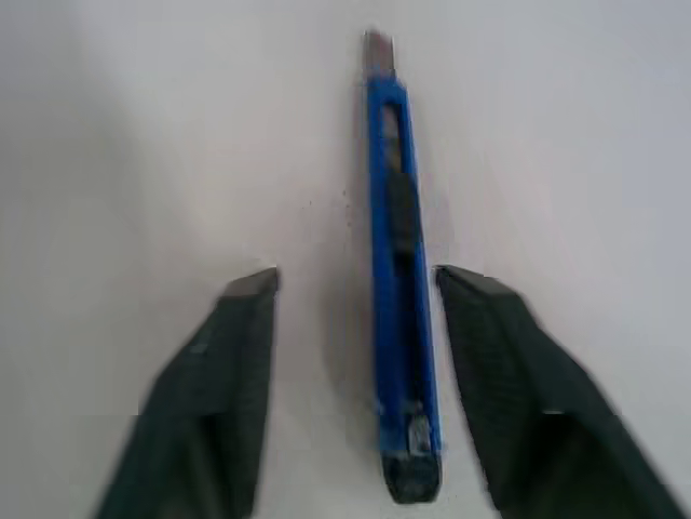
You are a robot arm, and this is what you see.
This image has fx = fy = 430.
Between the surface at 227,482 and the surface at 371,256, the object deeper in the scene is the surface at 371,256.
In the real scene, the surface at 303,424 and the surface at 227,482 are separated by 3.7 cm, point to point.
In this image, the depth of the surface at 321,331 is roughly 10.9 cm.
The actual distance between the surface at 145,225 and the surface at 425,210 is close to 8.0 cm.
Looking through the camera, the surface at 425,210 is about 12.5 cm away.
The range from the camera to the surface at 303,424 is 10.1 cm.
